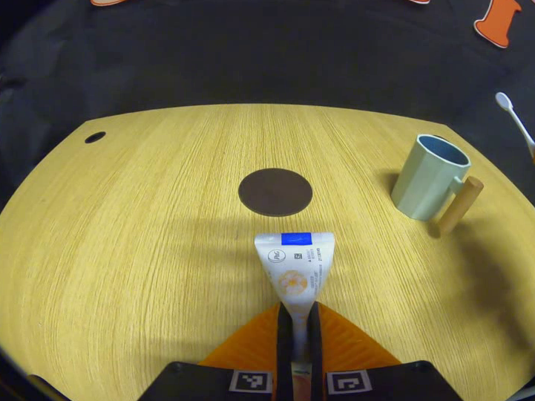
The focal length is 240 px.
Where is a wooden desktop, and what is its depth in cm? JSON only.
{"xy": [120, 245], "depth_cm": 20.5}
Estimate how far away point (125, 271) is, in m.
0.184
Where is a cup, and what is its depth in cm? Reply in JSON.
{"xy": [428, 179], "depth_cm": 24.8}
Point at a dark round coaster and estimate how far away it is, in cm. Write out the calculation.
Pixel: (274, 191)
Edge pixels: (238, 192), (312, 192)
Apparent size = 312 − 238 = 74 px
Actual size ≈ 9.4 cm
Depth = focal length × actual size / apparent size = 240 × 9.4 / 74 = 30.5 cm
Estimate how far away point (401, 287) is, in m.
0.211
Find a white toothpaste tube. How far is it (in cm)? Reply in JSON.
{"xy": [295, 269], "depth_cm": 13.2}
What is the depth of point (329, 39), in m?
0.425
